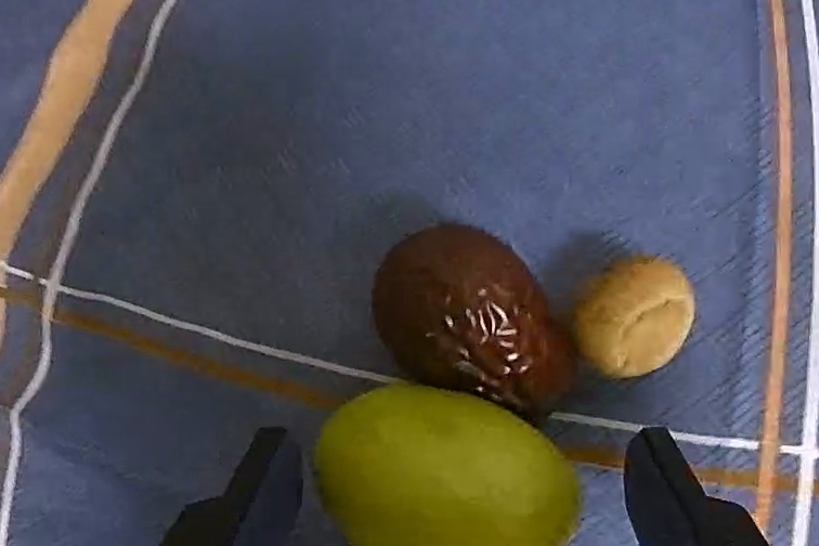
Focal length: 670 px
### Is the list [the green mango, the small tan fruit at (635, 328)] already sorted by image x from largest to smallest, with x growing rightward?
no

### Swiping on a touchscreen showing this image from the small tan fruit at (635, 328) straight over to the green mango, would the swipe go left or right?
left

